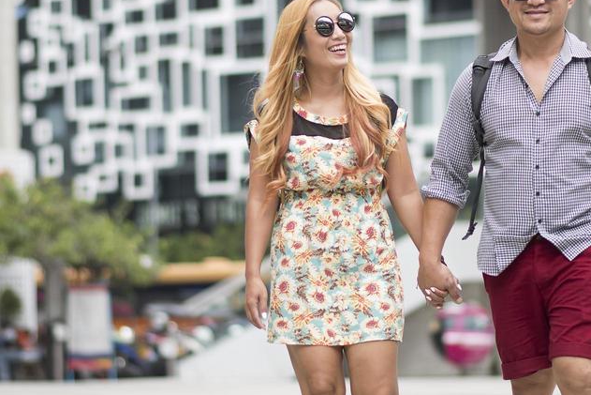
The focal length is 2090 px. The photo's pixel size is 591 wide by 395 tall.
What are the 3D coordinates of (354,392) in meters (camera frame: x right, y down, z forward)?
(0.21, 0.69, 7.47)

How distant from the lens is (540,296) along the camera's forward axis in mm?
7216

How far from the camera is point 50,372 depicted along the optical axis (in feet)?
101

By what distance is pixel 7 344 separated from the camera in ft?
99.8

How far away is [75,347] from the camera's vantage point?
32.0 meters

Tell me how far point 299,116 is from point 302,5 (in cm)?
41

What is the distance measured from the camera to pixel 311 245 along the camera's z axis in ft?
24.4

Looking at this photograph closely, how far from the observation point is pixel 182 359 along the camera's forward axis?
114 ft

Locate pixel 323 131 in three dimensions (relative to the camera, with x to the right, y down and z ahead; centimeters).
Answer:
(10, -24, 749)

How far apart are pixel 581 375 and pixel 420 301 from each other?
25.6m

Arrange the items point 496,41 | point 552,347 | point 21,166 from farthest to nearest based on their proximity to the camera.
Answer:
point 496,41 > point 21,166 > point 552,347

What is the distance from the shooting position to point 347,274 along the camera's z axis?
24.2 ft

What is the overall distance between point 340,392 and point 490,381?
67.9 feet

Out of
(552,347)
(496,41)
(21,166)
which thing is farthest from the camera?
(496,41)

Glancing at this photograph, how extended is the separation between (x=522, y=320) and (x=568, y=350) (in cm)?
25

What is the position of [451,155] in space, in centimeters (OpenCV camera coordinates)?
(56, -15, 753)

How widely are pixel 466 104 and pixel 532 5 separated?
446 millimetres

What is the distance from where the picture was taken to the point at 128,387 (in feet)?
87.4

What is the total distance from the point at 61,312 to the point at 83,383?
380cm

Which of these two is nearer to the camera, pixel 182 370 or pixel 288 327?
pixel 288 327

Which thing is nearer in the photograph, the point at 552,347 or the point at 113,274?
the point at 552,347

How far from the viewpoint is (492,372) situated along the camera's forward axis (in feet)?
108
